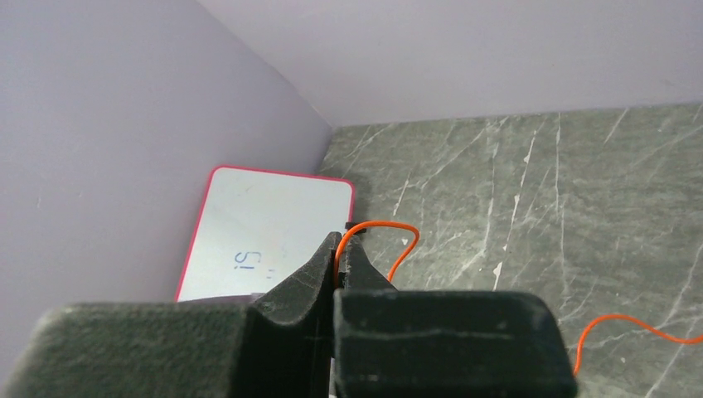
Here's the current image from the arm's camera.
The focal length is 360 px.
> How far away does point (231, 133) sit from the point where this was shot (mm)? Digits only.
775
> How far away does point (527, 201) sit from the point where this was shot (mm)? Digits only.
562
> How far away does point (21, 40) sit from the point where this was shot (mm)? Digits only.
519
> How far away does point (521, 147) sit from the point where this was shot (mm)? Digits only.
611
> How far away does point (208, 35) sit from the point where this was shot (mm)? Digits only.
720
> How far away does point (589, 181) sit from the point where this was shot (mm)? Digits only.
520
